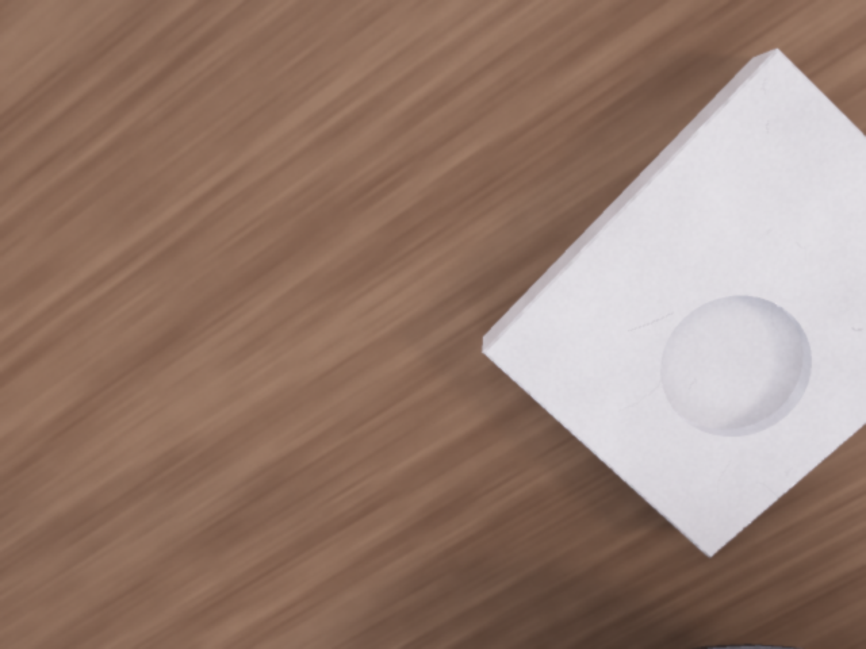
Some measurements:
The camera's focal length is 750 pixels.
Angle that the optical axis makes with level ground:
77 degrees
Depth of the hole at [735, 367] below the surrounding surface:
4 mm
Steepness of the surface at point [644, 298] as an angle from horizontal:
0 degrees
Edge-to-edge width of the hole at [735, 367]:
26 mm
